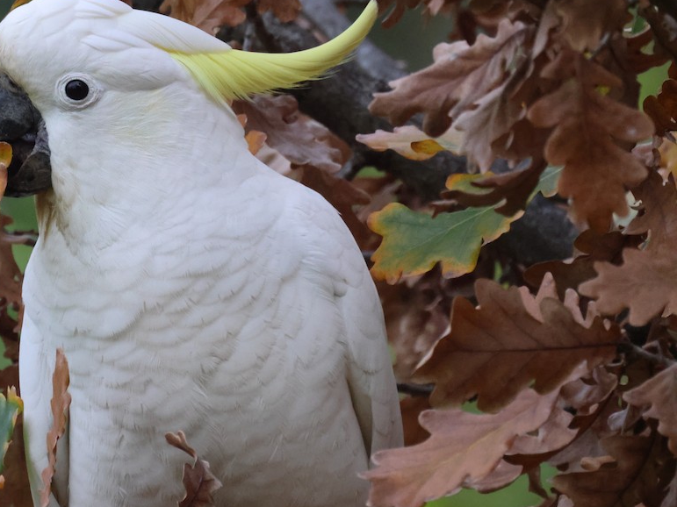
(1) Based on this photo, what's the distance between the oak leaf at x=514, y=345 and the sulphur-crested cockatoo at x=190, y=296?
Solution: 8.5 inches
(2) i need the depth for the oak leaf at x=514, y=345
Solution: 26.4 inches
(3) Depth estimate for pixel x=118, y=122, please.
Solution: 33.6 inches
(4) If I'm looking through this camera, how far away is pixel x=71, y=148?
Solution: 33.7 inches
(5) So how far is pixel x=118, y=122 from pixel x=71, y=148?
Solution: 1.1 inches
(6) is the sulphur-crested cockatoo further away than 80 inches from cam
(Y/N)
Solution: N
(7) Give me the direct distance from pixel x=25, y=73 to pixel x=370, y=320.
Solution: 9.0 inches
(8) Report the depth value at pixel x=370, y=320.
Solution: 35.1 inches
